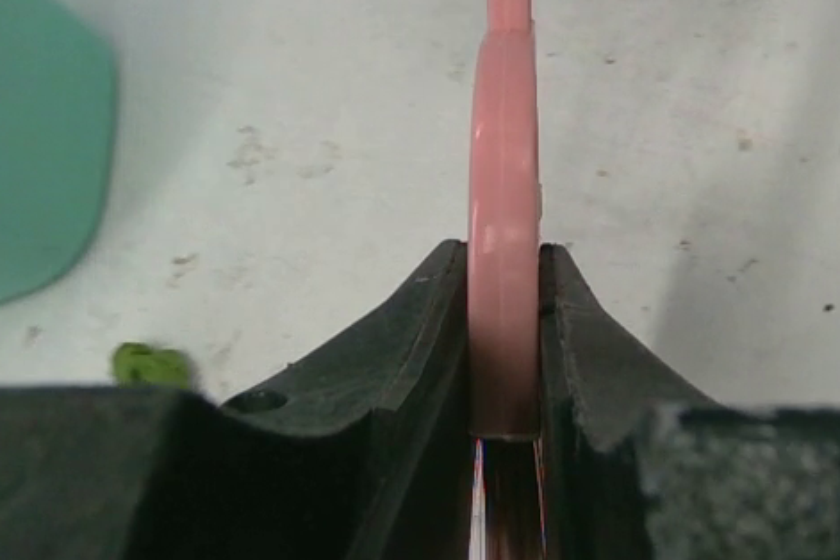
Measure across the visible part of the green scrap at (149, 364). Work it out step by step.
Actual size ≈ 3.8 cm
Edges: (111, 362), (193, 367)
Size in pixels = √((193 - 111)² + (367 - 362)²) = 82 px
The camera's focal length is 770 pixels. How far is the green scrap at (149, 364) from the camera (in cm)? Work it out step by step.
Depth = focal length × actual size / size in pixels = 770 × 3.8 / 82 = 35.7 cm
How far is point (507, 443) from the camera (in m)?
0.113
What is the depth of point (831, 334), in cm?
31.0
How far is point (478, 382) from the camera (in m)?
0.109
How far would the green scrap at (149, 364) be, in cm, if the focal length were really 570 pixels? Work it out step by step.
Depth = focal length × actual size / size in pixels = 570 × 3.8 / 82 = 26.4 cm
